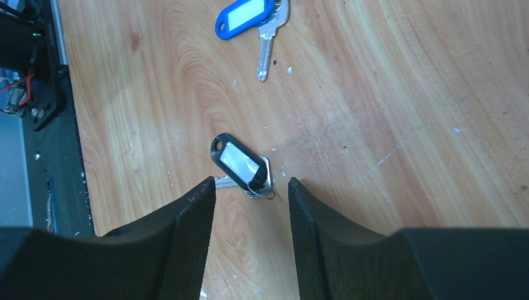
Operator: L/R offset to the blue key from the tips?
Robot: 0.6 cm left.
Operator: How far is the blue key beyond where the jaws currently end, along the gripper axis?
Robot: 9.6 cm.
